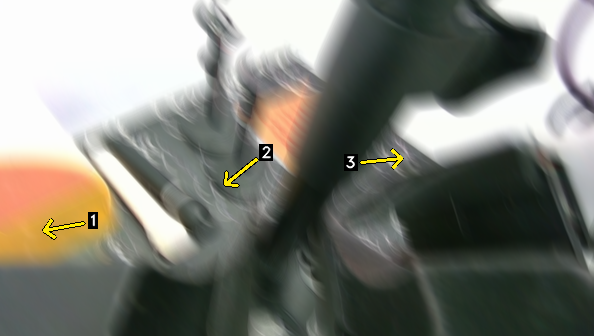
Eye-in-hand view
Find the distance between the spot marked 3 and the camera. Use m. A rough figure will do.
0.70
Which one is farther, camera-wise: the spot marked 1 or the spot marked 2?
spot marked 2
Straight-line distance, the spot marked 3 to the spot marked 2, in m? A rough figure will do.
0.42
